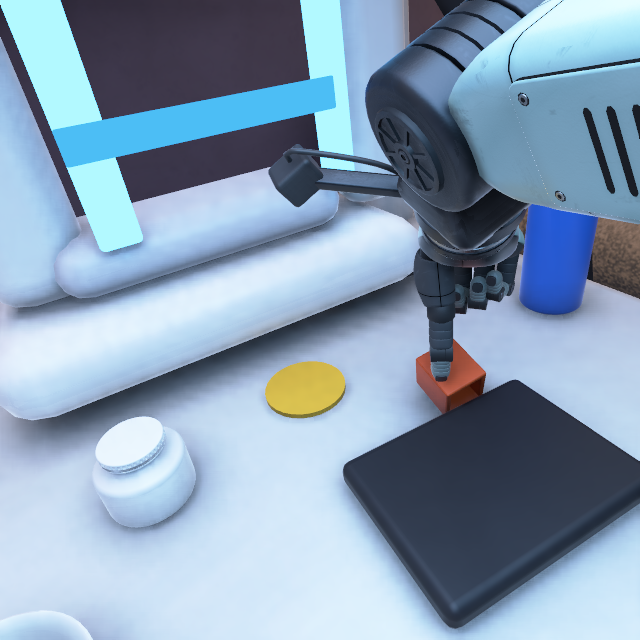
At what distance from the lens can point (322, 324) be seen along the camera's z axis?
0.56 meters

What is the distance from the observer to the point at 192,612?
29.6 cm

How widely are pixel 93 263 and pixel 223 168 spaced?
2385 millimetres

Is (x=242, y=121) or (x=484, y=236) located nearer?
(x=484, y=236)

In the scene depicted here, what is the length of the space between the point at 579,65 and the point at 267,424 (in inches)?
14.62

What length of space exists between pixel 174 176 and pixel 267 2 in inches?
39.90

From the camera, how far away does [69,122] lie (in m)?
0.38

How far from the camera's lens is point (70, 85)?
0.37 meters

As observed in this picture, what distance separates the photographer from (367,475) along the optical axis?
1.118 feet

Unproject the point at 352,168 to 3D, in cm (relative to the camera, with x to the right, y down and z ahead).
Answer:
(3.6, -16.9, 52.1)

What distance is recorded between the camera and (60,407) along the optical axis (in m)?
0.42

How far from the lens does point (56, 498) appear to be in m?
0.39

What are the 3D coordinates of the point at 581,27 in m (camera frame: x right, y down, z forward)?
(0.063, -0.070, 0.112)

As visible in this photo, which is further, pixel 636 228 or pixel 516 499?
pixel 636 228

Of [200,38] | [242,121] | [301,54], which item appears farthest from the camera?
[301,54]

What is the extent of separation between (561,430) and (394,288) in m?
0.30

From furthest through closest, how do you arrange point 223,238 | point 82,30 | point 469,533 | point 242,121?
1. point 82,30
2. point 223,238
3. point 242,121
4. point 469,533

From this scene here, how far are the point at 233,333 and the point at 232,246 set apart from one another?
9.6cm

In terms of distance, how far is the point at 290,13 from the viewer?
2.49 m

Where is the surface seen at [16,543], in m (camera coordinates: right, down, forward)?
(-0.231, 0.170, 0.356)

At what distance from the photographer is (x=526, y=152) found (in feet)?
0.49

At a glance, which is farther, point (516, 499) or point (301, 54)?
point (301, 54)

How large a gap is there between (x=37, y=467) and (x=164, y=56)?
2412mm
